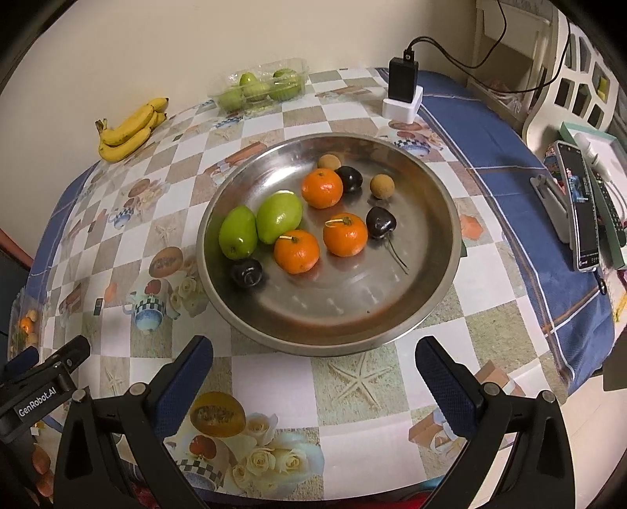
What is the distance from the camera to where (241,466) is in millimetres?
136

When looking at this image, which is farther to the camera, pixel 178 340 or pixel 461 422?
pixel 178 340

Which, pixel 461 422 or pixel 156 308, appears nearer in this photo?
pixel 461 422

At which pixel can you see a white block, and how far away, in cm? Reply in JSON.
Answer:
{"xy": [399, 111], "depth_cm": 28.3}

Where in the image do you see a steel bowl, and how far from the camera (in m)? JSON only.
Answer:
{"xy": [412, 313], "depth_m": 0.154}

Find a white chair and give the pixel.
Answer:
(568, 78)

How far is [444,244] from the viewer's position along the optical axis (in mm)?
179

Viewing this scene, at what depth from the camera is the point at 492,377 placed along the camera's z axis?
142 mm

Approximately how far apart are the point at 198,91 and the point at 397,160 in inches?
20.60

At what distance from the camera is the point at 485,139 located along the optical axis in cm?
26.7

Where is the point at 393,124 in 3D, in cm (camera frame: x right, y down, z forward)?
(12.0, -21.6, 29.6)

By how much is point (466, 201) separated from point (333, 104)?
0.887ft

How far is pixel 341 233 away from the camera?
0.613 ft

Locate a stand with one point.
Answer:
[552,207]

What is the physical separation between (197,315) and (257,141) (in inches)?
10.04

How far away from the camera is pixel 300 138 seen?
9.76 inches

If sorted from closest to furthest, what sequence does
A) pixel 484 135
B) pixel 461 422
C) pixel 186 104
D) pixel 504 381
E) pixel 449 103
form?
pixel 461 422, pixel 504 381, pixel 484 135, pixel 449 103, pixel 186 104

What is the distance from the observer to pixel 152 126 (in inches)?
16.39

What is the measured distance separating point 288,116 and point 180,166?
0.19m

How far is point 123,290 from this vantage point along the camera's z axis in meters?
0.23

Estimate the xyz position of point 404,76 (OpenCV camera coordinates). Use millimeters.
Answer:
(128, -268, 235)
